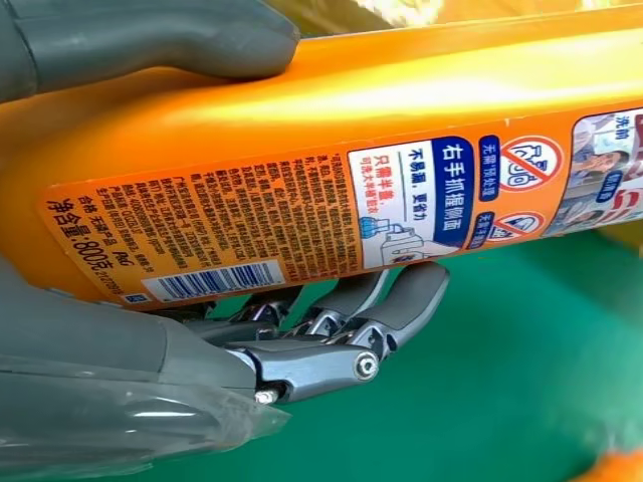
**Question:** How far back from the lens is the surface at 382,97 (cm)? Just the number.
**Answer:** 9.5

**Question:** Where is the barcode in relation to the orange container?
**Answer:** On the container's back label

**Question:** Depth reading at the held bottle at 381,131 (cm)? Just the number.
**Answer:** 9.6

**Question:** camera to the surface at 382,187 distance pls
I need it in cm. Just the number.
**Answer:** 10.3

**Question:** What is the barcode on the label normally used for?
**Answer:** Scanning to identify the product

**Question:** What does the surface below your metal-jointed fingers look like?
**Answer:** A plain green surface

**Question:** How far does the surface at 279,134 sit from the held bottle at 381,131 (cm)? Just the number.
**Answer:** 2.2

